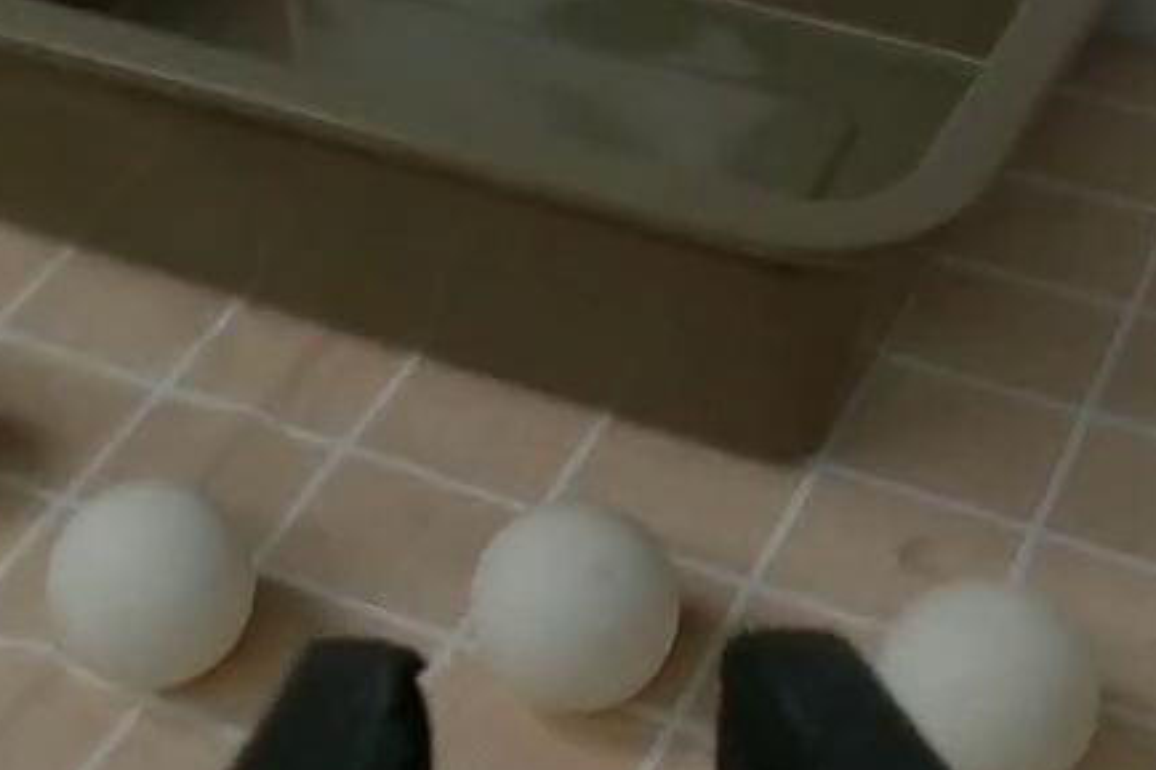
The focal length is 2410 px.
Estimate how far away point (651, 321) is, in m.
0.498
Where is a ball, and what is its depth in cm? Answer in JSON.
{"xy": [989, 672], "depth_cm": 43.3}
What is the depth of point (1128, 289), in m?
0.572
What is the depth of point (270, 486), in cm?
52.4
